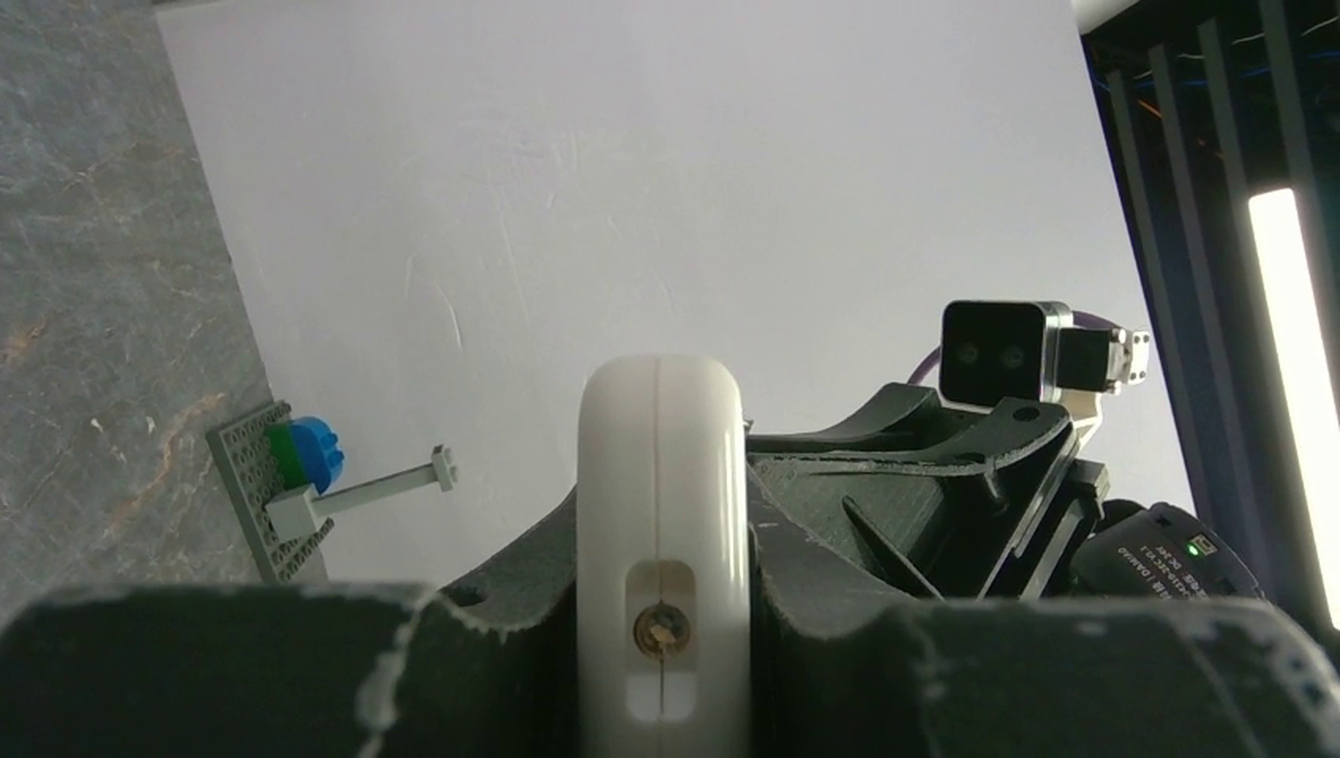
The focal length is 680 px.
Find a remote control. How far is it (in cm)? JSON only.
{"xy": [662, 458], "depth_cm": 6.5}
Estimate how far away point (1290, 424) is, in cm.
178.4
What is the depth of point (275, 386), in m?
0.624
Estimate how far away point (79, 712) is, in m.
0.031
